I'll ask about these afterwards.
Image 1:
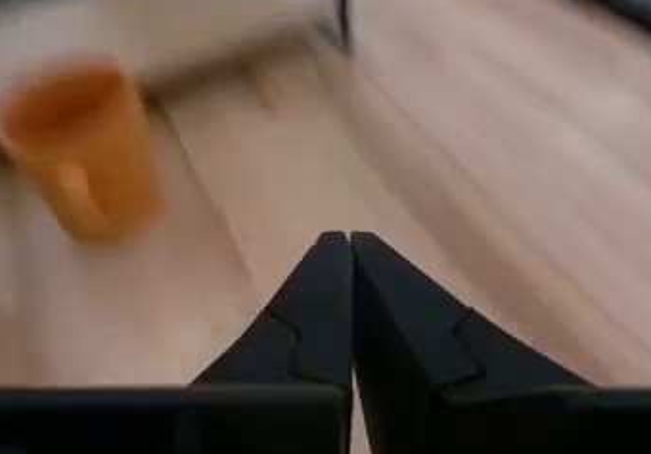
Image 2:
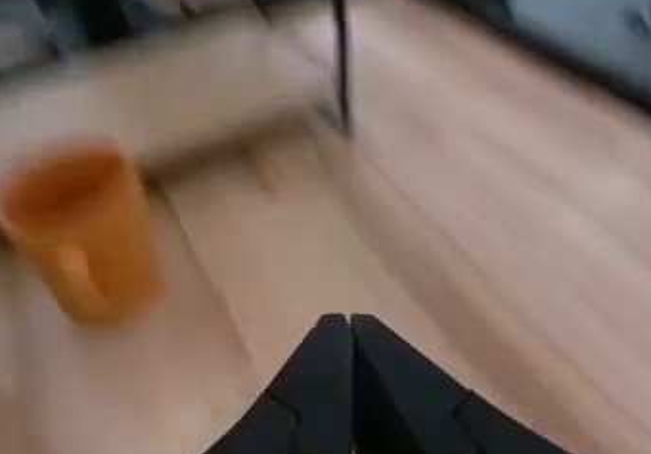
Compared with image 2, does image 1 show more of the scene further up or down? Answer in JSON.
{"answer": "down"}
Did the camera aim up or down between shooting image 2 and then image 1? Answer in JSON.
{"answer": "down"}
